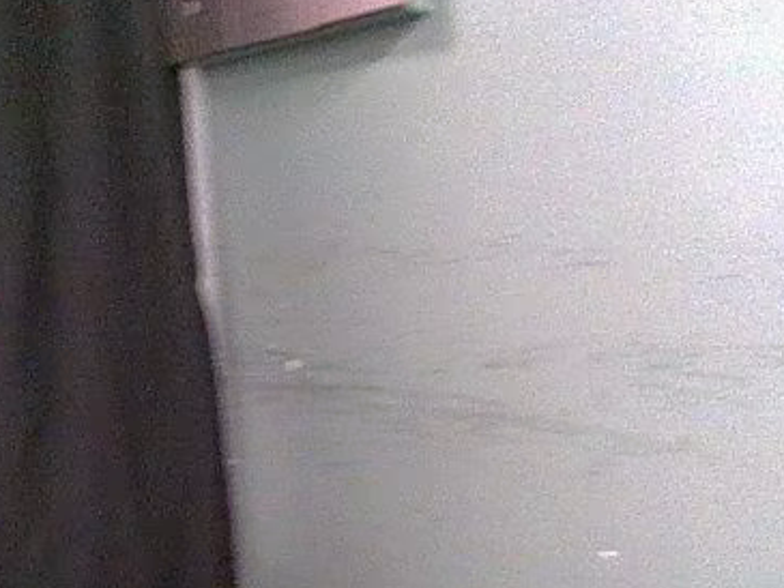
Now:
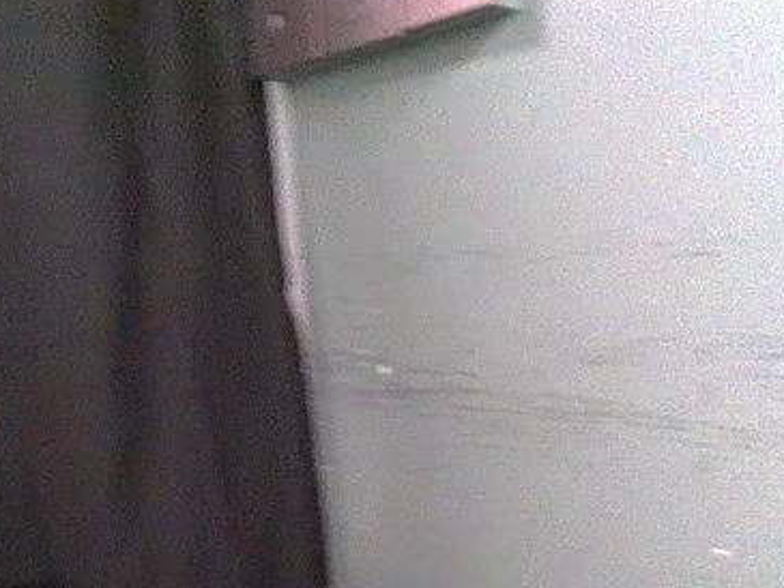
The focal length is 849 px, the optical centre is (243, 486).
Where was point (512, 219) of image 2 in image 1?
[419, 220]
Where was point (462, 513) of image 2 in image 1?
[367, 512]
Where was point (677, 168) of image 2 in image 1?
[576, 177]
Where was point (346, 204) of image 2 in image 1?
[259, 198]
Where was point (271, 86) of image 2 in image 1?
[186, 74]
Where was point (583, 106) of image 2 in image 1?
[488, 110]
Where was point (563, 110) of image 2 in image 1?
[470, 114]
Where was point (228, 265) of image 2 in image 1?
[139, 253]
